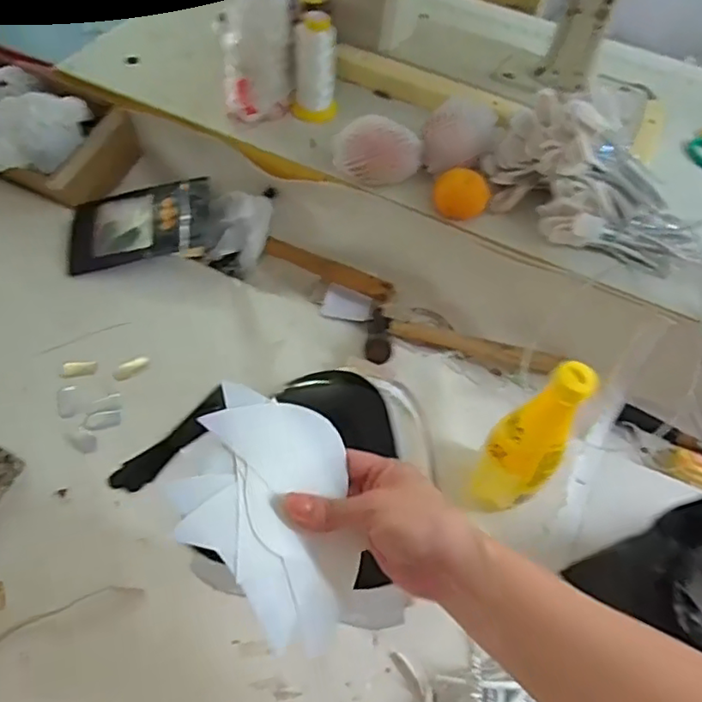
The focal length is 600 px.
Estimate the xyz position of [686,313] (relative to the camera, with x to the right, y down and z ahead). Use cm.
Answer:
(36.6, -4.1, 65.1)

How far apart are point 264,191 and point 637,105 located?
1.846 feet

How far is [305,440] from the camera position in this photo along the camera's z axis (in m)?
0.408

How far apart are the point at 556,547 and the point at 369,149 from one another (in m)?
0.491

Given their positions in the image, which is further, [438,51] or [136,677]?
[438,51]

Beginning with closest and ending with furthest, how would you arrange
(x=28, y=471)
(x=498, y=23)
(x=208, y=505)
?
(x=208, y=505) < (x=28, y=471) < (x=498, y=23)

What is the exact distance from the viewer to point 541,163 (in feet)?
2.286

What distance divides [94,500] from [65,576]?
0.072 meters

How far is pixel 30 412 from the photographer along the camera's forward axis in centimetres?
63.9

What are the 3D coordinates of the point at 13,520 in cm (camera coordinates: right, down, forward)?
(-31.9, 16.0, 56.6)

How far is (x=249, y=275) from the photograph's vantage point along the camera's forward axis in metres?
0.794

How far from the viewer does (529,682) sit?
1.107ft

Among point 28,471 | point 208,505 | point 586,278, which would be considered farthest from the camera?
point 586,278

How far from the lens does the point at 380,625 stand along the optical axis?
1.704ft

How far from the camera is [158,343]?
0.687 meters

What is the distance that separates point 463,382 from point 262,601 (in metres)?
0.397

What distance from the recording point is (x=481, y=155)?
2.342 ft

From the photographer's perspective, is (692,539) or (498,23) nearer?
(692,539)

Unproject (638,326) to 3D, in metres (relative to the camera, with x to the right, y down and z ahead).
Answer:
(0.328, -0.028, 0.682)

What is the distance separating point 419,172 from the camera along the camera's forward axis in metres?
0.729

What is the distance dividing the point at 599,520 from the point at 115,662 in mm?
478

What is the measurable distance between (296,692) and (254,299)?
1.371 ft

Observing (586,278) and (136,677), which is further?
(586,278)
